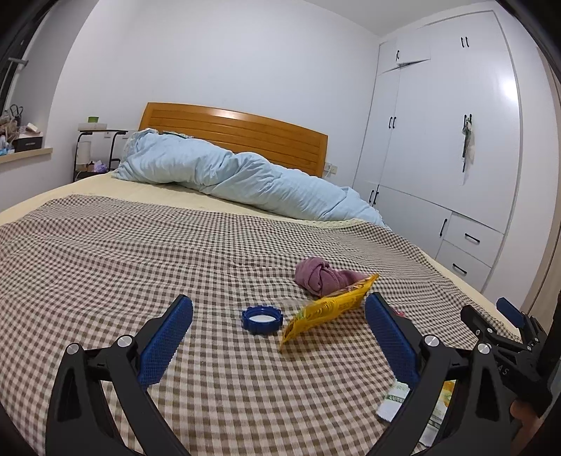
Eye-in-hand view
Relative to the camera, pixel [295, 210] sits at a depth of 0.882 m.
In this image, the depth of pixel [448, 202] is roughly 1.087 m.
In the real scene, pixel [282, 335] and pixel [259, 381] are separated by 0.081 m, point to point.
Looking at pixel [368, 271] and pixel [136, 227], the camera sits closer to pixel [136, 227].
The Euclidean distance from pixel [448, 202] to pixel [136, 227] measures 1.618 m.
